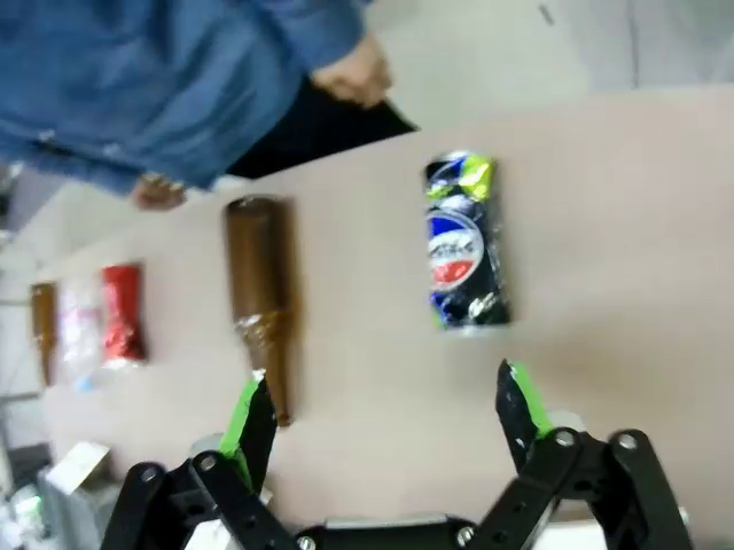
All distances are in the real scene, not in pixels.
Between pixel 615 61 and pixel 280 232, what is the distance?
113.8 centimetres

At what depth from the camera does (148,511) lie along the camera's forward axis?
0.079m

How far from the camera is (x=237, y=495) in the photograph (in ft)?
0.274

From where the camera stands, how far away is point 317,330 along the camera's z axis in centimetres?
28.6

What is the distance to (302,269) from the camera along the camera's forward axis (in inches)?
11.74

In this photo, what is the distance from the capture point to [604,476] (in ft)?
0.276

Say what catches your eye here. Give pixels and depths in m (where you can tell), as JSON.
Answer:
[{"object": "red can", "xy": [122, 313], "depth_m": 0.434}, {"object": "dark can", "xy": [465, 243]}]

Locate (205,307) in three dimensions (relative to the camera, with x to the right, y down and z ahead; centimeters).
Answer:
(-13.7, 1.8, 36.0)

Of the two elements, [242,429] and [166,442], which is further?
[166,442]

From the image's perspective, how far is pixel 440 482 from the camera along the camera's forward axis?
0.737 ft

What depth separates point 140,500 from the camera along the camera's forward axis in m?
0.081

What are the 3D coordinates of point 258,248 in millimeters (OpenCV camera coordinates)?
(-75, -29, 306)

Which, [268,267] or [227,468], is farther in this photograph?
[268,267]

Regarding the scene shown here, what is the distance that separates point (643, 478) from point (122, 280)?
506 mm

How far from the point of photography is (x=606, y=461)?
8.6cm

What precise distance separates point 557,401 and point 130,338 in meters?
0.442

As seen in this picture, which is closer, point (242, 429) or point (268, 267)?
point (242, 429)

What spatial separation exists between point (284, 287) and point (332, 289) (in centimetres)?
4.4
